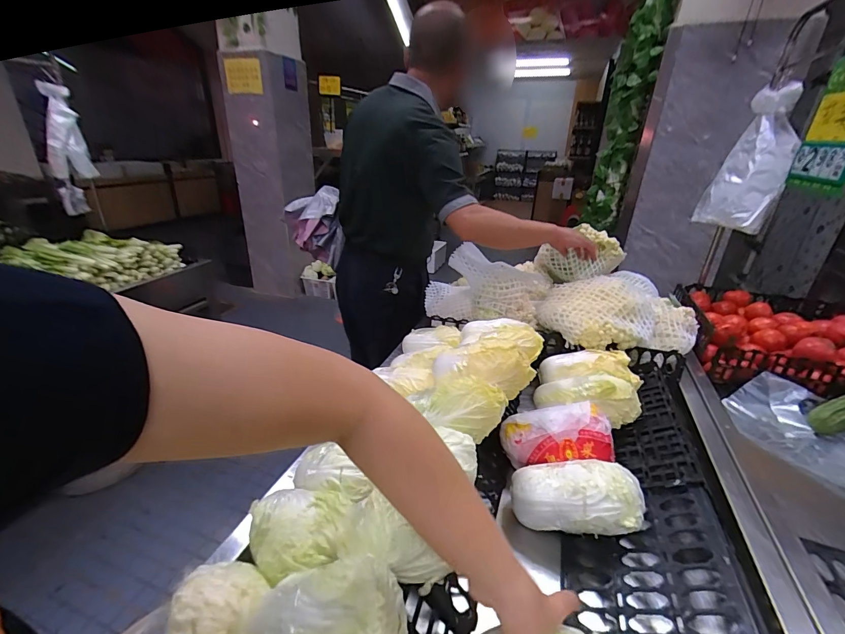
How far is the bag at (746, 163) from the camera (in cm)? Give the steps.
Edge pixels: (799, 81), (722, 227)
Actual span: about 45.7 cm
Span in the image = sqrt((799 - 722)^2 + (227 - 81)^2) = 165 px
Focal length: about 380 px
Depth = focal length * actual span / span in the image = 380 * 45.7 / 165 = 105.2 cm
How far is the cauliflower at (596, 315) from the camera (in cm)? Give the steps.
Edge pixels: (537, 311), (654, 311)
Actual span: about 28.8 cm
Span in the image = 654 - 537 = 117 px
Depth = focal length * actual span / span in the image = 380 * 28.8 / 117 = 93.5 cm
